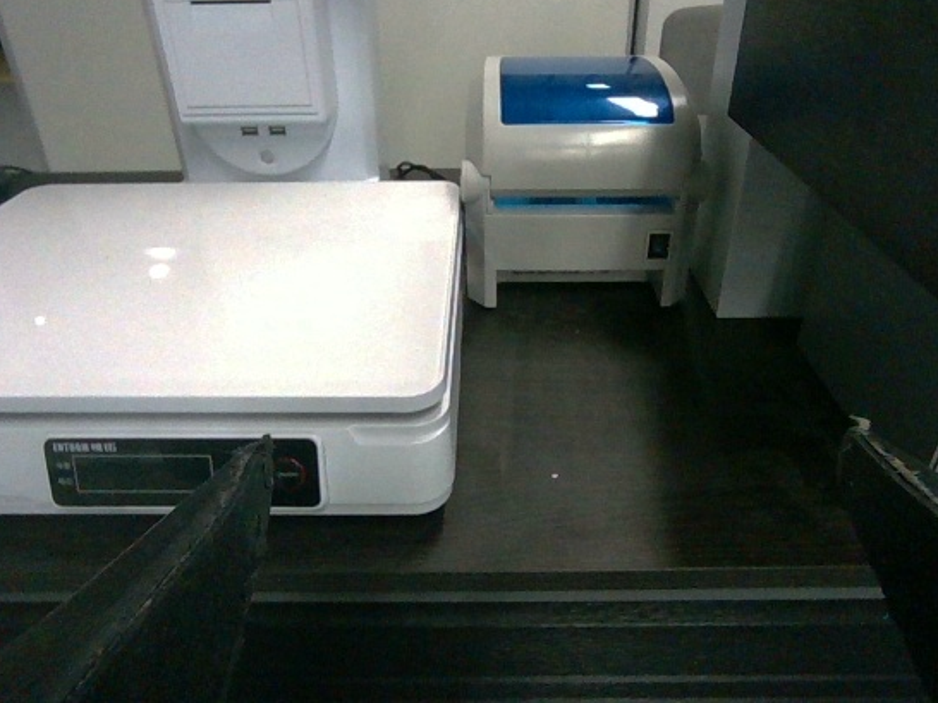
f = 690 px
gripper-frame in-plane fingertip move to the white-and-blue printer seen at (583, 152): 6 cm right, 8 cm down
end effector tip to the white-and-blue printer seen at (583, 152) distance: 43 cm
